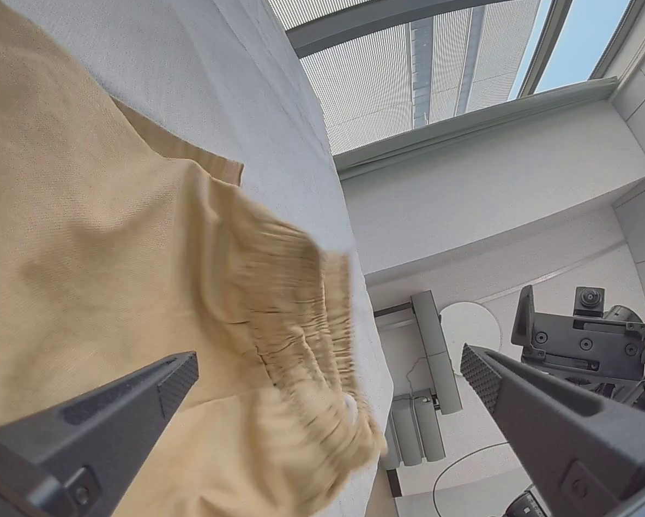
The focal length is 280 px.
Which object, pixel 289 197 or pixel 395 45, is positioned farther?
pixel 395 45

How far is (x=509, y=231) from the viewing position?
5.832 ft

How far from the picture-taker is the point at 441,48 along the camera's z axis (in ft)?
4.043

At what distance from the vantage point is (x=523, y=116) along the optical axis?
5.608 feet

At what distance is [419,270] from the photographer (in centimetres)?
235.6

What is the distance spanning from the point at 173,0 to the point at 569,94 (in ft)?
8.896

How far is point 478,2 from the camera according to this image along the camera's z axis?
35.03 inches

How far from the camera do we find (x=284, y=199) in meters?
0.396

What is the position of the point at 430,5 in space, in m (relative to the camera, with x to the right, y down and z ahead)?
(0.502, -1.130, 0.913)

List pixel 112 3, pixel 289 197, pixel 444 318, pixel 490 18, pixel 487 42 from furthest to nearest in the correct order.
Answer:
pixel 444 318, pixel 487 42, pixel 490 18, pixel 289 197, pixel 112 3

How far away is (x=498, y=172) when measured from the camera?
5.804ft

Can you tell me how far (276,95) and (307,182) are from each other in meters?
0.191

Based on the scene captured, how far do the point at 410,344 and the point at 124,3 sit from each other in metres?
2.723

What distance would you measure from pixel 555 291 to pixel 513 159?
4.455ft

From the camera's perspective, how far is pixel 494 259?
2.358m

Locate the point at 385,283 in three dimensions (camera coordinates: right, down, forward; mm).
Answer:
(569, 229, 2559)

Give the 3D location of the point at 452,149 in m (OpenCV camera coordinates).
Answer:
(0.969, -0.785, 1.865)

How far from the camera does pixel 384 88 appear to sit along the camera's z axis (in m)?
1.469

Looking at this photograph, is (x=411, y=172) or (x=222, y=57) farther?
(x=411, y=172)

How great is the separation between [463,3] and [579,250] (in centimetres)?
246.6

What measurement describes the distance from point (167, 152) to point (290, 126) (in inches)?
17.94

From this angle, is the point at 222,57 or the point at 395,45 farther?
the point at 395,45

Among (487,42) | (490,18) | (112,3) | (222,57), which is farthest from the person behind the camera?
(487,42)
